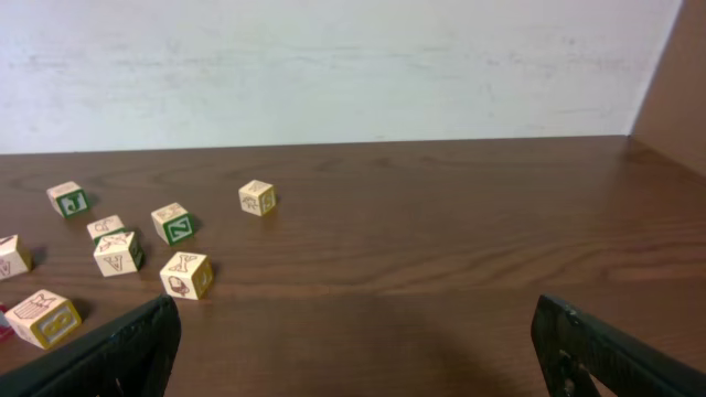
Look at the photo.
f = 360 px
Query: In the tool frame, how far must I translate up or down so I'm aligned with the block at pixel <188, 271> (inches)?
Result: 4.5 down
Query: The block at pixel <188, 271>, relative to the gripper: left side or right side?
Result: left
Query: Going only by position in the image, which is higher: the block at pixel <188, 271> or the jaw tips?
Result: the block at pixel <188, 271>
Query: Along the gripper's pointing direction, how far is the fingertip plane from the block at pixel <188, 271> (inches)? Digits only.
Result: 7.1
